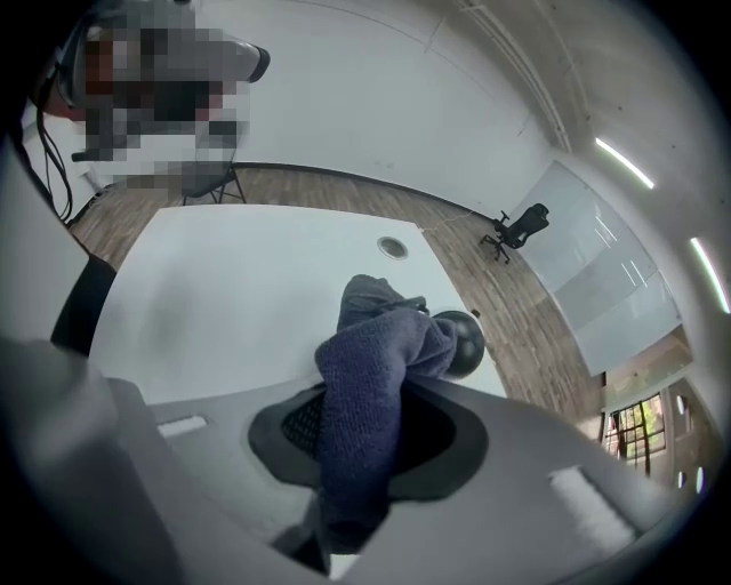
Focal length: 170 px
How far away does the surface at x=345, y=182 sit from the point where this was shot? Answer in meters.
Measured from the camera, the surface at x=345, y=182 is 2.10 metres away.
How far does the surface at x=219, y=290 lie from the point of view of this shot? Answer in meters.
The camera sees the surface at x=219, y=290 at a depth of 0.17 metres.
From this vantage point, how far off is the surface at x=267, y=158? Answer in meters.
The distance from the camera to the surface at x=267, y=158 is 1.67 metres.
